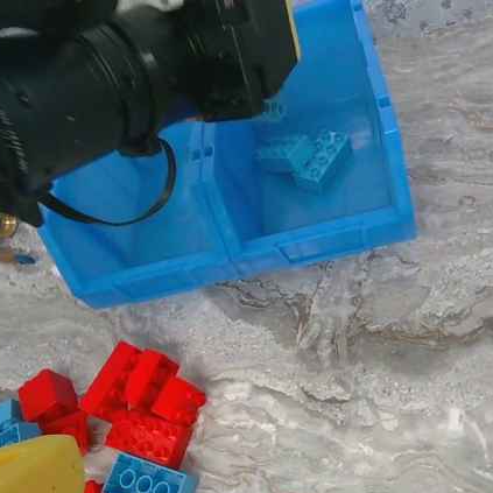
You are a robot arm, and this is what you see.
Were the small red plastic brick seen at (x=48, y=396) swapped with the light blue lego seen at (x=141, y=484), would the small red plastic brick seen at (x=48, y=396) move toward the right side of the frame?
Yes.
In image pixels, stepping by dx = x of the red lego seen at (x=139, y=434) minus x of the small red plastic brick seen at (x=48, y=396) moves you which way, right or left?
Right.
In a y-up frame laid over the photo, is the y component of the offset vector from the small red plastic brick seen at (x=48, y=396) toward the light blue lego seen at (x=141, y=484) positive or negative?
Negative.
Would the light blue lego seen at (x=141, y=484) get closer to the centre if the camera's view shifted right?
No.
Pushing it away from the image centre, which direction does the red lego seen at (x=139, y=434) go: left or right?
Left.
